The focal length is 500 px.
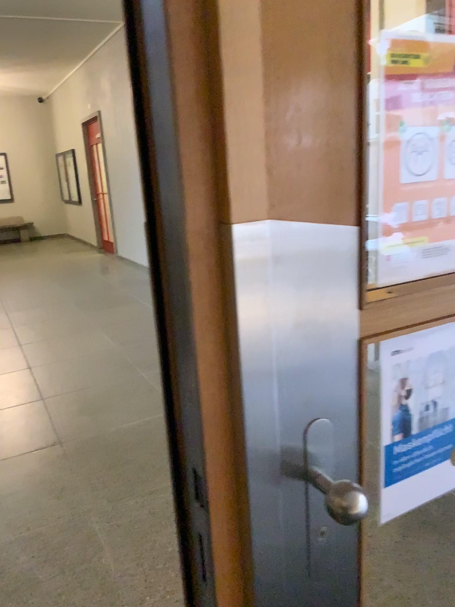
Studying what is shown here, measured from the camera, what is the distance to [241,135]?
0.50 m

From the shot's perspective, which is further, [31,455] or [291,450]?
[31,455]

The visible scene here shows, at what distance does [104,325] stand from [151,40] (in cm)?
452

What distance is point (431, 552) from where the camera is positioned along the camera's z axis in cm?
181

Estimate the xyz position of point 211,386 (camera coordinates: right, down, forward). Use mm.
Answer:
(-17, 96, 543)

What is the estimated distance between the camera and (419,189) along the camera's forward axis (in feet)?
2.18

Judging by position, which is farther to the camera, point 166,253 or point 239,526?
point 239,526

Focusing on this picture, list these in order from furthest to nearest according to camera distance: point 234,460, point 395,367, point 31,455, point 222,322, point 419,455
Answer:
point 31,455 → point 419,455 → point 395,367 → point 234,460 → point 222,322

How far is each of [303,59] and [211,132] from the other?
0.13m

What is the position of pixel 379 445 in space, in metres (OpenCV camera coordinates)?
(0.22, 0.21, 0.72)

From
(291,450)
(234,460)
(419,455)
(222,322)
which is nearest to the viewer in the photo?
(222,322)

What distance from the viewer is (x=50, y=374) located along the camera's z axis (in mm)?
3738

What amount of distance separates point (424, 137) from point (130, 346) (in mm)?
3808

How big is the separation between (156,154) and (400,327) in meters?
0.39

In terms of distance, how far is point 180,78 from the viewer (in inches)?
18.5

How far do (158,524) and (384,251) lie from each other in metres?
1.78

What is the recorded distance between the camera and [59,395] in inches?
132

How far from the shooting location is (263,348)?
570 millimetres

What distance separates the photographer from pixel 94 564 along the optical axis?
6.10 ft

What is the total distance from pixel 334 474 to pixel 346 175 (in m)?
0.37

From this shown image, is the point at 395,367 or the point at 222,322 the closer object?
the point at 222,322

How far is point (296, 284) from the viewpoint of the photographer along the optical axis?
0.58 metres

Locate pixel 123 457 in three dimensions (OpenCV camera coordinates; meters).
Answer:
(-0.52, 0.81, 2.56)
